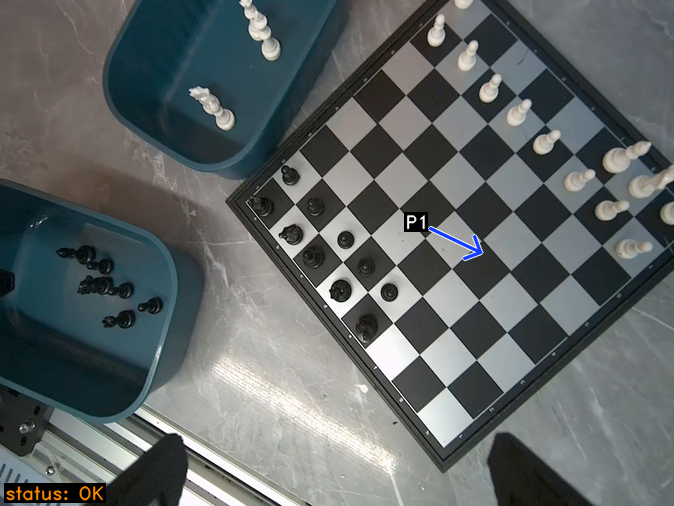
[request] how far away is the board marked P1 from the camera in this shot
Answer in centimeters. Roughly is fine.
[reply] 29 cm.
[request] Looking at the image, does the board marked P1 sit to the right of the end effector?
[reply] Yes.
